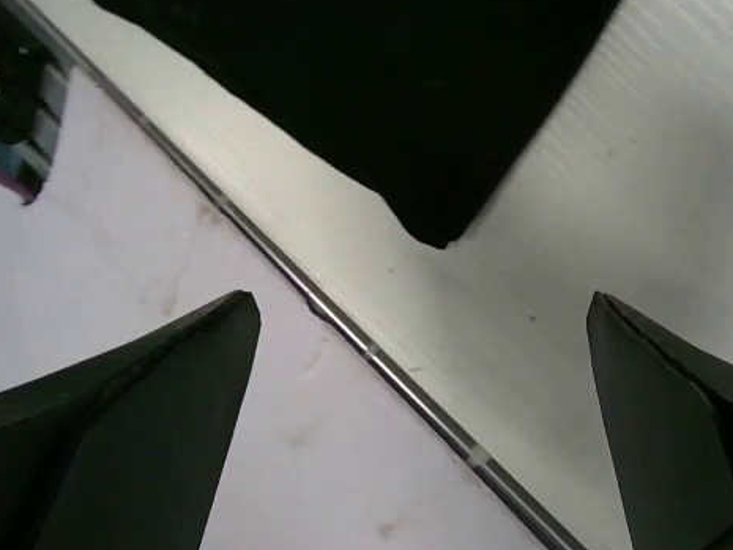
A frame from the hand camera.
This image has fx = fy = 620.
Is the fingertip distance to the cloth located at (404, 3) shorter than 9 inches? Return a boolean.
true
